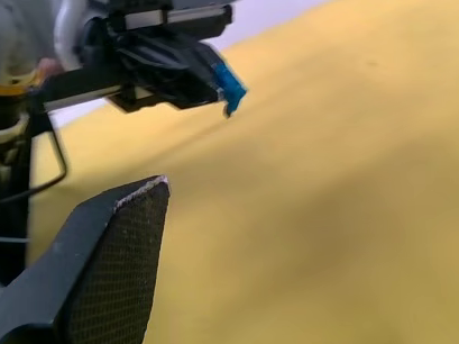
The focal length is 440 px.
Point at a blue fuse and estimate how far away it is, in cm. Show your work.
Location: (232, 90)
Edge pixels: (227, 67), (237, 108)
Size in pixels = √((237 - 227)² + (108 - 67)²) = 42 px
Real size ≈ 2.0 cm
Depth = focal length · real size / size in pixels = 440 · 2.0 / 42 = 21.0 cm
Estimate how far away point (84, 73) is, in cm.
21.6
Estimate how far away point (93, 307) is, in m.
0.063
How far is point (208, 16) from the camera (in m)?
0.253
